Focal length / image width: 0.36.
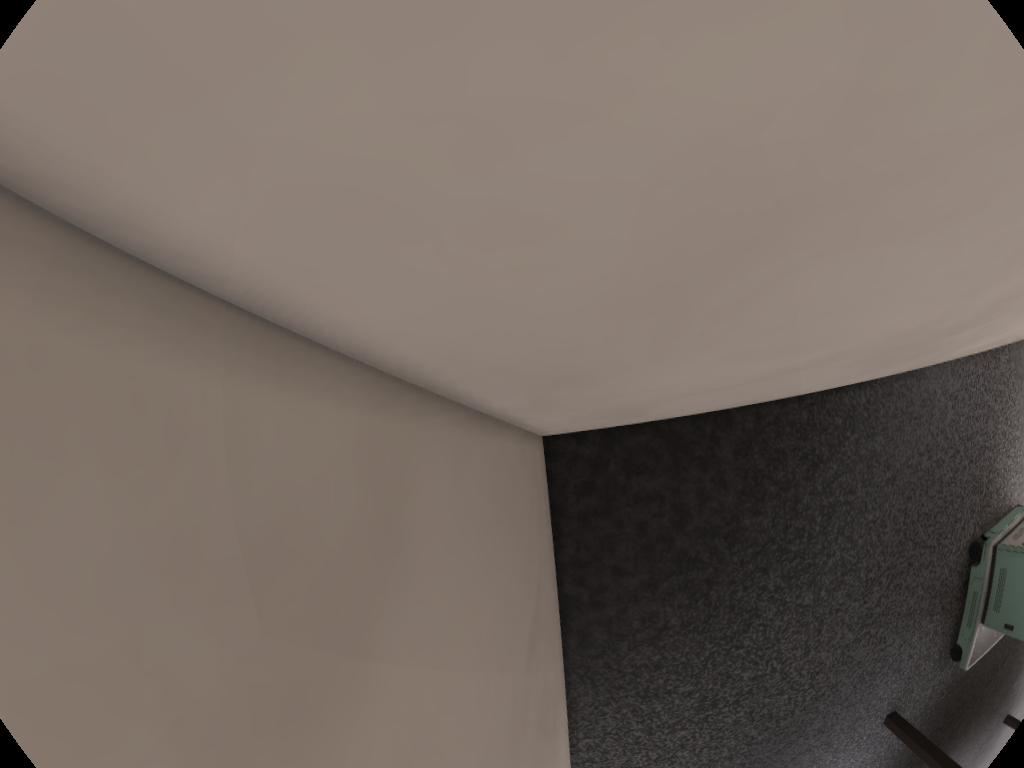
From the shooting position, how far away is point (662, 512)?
0.962m

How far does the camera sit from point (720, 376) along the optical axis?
443mm

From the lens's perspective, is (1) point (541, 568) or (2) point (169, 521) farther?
(1) point (541, 568)

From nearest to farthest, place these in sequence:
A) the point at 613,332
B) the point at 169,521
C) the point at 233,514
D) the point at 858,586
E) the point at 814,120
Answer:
1. the point at 814,120
2. the point at 169,521
3. the point at 233,514
4. the point at 613,332
5. the point at 858,586

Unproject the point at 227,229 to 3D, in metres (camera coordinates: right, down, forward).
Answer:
(-0.096, -0.052, 0.091)

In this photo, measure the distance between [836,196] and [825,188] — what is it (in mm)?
10

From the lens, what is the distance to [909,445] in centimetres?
75.8

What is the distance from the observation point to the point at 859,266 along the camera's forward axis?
0.470 feet

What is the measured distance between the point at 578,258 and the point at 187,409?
0.573 ft

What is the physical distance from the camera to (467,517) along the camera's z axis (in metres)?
0.401

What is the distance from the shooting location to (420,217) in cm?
11.0

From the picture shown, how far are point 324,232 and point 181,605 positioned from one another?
0.152m

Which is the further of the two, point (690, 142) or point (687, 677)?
point (687, 677)

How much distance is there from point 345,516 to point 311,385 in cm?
8.2

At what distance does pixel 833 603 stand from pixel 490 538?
1255 mm

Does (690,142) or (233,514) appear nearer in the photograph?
(690,142)

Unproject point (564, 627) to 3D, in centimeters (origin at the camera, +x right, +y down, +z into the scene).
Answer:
(16.1, 74.5, 95.0)

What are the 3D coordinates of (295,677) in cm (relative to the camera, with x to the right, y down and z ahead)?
(-10.9, 14.7, 12.0)

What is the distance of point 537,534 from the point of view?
31.47 inches

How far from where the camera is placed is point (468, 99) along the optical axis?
0.221 feet

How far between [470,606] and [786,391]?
87.1 cm

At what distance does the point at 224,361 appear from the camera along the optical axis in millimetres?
131

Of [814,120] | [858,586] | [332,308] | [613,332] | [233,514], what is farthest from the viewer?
[858,586]
